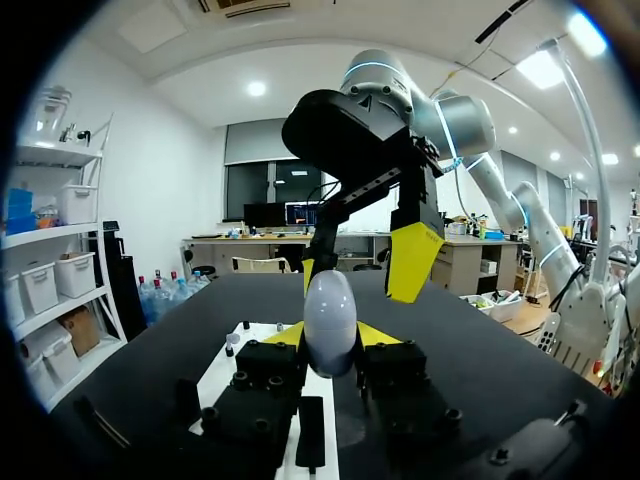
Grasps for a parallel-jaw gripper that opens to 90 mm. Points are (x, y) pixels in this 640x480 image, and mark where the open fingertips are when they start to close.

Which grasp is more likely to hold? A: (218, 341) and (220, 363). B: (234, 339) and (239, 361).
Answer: B

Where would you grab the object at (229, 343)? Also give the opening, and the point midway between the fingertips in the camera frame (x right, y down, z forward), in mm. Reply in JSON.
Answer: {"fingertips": [[218, 352], [250, 346]], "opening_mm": 48, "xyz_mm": [-132, 146, 243]}

